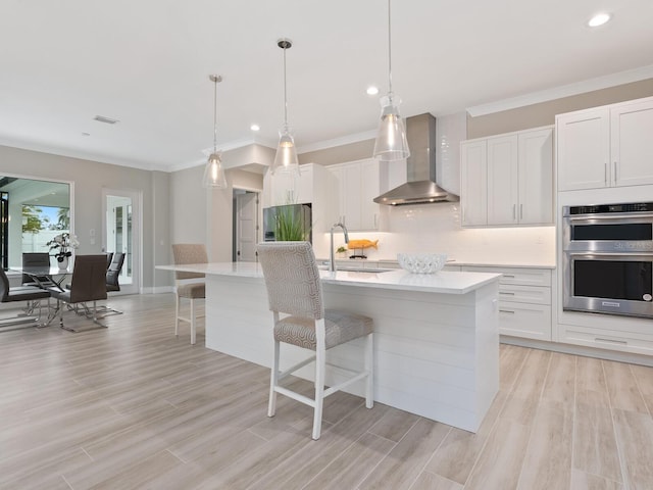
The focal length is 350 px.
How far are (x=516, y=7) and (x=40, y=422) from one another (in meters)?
4.15

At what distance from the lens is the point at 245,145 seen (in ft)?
19.1

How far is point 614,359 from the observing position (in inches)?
127

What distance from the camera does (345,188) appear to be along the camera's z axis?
5.34 metres

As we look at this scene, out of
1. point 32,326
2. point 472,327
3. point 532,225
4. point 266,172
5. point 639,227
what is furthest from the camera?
point 266,172

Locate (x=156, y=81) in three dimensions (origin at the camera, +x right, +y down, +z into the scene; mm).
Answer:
(-1761, -1698, 3666)

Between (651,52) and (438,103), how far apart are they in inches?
75.3

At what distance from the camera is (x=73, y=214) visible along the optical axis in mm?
6422

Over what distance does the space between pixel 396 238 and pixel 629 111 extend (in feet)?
9.28

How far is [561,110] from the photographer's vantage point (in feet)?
12.7

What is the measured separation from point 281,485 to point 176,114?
4516 mm

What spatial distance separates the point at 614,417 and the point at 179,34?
4.07m

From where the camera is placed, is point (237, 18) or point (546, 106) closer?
point (237, 18)

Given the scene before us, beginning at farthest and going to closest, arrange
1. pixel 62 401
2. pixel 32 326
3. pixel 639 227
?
pixel 32 326 > pixel 639 227 > pixel 62 401

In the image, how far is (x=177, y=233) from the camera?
761cm

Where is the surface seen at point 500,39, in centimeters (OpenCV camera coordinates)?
(144, -170, 293)

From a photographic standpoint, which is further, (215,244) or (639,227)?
(215,244)

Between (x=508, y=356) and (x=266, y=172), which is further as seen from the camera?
(x=266, y=172)

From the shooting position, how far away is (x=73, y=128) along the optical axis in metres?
5.12

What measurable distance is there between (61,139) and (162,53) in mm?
3764

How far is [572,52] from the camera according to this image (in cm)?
314

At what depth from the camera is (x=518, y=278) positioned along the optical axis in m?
3.64

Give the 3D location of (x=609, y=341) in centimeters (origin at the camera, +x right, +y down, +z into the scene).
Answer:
(255, 87, 318)
